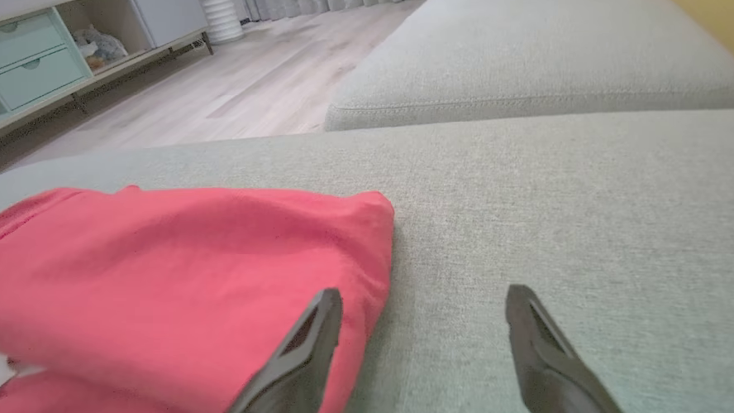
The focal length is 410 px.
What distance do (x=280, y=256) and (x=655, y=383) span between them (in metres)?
0.143

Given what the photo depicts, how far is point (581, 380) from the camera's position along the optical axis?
6.8cm

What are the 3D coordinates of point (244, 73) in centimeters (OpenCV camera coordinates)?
(-63.6, -69.0, 235.9)

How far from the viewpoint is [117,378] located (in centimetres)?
13.9

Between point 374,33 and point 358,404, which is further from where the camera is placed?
point 374,33

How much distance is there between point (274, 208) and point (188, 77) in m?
2.691

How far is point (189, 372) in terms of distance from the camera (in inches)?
5.10

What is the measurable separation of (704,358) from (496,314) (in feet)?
0.247

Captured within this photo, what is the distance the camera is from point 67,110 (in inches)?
97.20

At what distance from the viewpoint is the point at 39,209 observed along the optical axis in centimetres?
23.4

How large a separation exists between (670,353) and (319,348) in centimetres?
12.7

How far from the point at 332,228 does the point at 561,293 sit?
98 mm

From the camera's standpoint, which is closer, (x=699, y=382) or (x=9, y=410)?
(x=699, y=382)

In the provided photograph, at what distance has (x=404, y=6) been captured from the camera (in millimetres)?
3244

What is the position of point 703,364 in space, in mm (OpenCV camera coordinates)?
(117, 54, 121)

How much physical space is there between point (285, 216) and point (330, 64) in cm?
213.6

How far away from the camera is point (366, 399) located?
141mm

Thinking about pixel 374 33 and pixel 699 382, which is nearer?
pixel 699 382

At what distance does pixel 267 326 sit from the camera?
0.137m

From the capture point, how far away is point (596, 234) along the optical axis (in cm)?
18.4

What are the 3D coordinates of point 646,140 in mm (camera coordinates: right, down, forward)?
(186, -45, 257)

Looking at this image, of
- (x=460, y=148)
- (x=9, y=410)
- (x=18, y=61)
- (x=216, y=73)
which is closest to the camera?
(x=9, y=410)

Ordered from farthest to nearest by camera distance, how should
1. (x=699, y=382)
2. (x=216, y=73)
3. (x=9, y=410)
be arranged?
(x=216, y=73) > (x=9, y=410) > (x=699, y=382)
